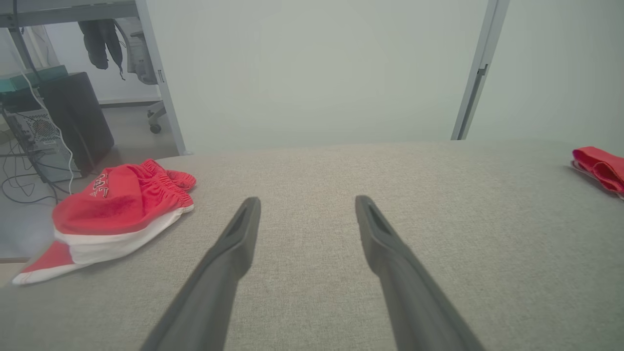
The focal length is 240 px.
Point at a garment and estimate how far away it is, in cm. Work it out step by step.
Position in the image: (111, 217)
Edge pixels: (76, 193), (122, 256)
Size in pixels = sqrt((122 - 76)^2 + (256 - 193)^2) = 78 px
True size ≈ 8.0 cm
Depth = focal length * true size / size in pixels = 240 * 8.0 / 78 = 24.6 cm
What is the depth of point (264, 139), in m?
0.841
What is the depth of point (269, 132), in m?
0.830
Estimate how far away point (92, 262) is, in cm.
23.9
